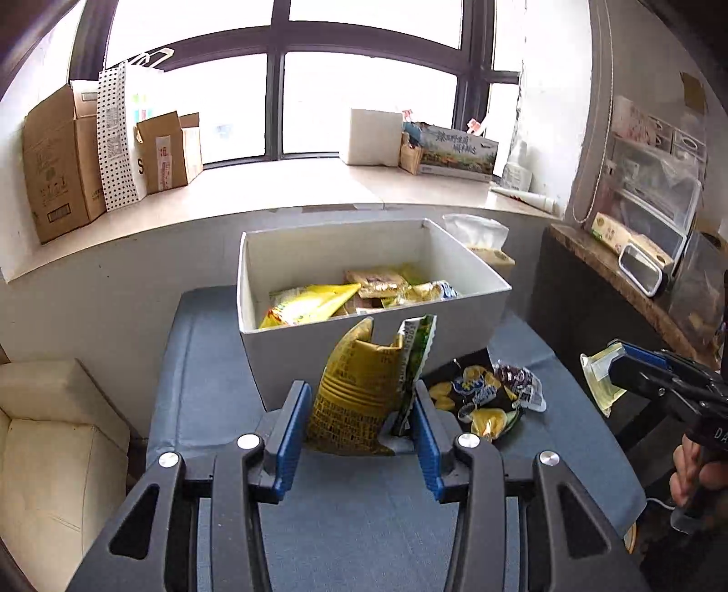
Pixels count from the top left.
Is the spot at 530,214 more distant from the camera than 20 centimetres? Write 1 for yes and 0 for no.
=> 1
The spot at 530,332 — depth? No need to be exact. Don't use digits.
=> forty-two centimetres
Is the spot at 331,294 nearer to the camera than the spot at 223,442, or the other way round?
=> the spot at 223,442
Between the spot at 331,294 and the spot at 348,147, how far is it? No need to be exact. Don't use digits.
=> fifty-eight centimetres
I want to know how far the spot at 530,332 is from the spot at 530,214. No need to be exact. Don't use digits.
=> thirty-four centimetres
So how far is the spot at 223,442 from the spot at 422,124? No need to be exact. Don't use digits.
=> eighty-four centimetres
